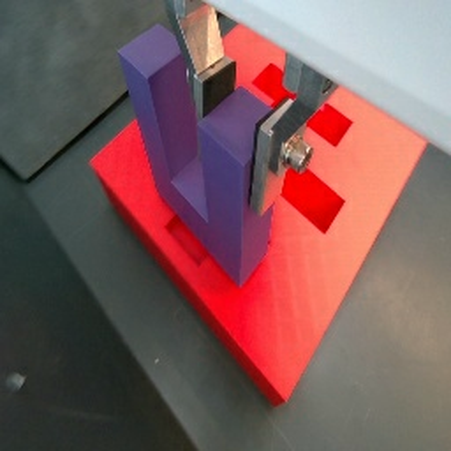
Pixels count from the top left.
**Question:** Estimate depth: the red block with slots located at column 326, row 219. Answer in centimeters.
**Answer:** 27.1 cm

